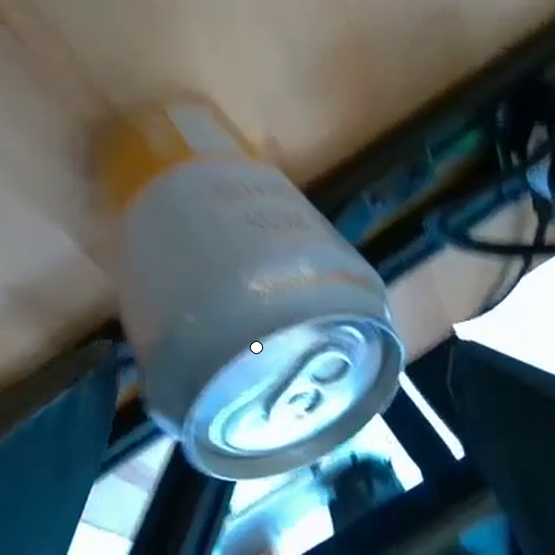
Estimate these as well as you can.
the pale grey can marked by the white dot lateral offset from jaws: Left 0.009 m.
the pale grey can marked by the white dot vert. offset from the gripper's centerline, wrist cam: Up 0.005 m.
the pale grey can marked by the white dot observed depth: 0.107 m.
